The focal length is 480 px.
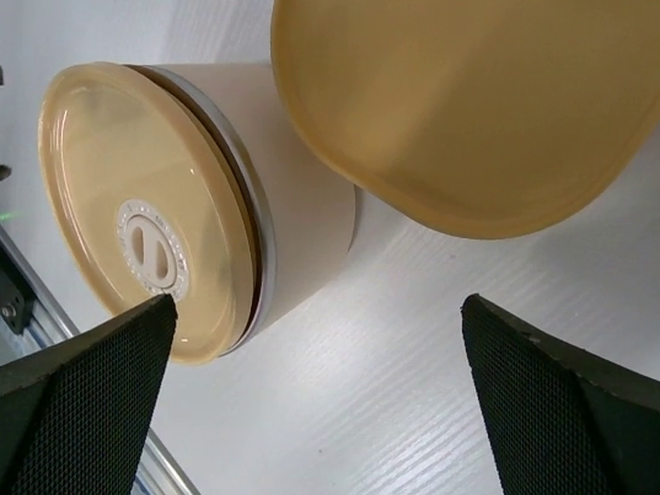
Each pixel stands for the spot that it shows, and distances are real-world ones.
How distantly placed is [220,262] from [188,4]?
5.42 inches

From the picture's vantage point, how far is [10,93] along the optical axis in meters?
0.347

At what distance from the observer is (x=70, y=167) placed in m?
0.193

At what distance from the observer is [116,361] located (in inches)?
4.17

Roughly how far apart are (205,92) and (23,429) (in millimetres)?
113

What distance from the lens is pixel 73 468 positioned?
8.9 centimetres

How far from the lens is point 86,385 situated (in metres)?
0.093

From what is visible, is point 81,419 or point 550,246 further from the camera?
point 550,246

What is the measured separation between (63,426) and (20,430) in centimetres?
1.3

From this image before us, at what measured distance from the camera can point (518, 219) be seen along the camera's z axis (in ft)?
0.392

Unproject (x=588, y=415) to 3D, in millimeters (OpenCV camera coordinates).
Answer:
(43, 28, 79)

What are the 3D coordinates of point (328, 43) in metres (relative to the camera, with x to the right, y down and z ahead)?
(0.000, -0.058, 0.135)

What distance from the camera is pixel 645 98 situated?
9.7 cm

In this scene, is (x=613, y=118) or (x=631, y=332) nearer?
(x=613, y=118)

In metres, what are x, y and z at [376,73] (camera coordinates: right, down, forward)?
(0.013, -0.048, 0.130)

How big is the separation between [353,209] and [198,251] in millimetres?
67

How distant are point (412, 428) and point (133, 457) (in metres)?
0.145

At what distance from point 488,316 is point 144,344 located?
0.294 ft

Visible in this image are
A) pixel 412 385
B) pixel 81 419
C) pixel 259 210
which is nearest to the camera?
pixel 81 419

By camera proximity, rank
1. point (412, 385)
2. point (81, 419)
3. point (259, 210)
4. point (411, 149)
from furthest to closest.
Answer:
point (412, 385)
point (259, 210)
point (411, 149)
point (81, 419)

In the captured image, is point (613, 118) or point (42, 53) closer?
point (613, 118)

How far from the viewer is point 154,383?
131 millimetres

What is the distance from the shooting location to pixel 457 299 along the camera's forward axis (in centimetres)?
19.2
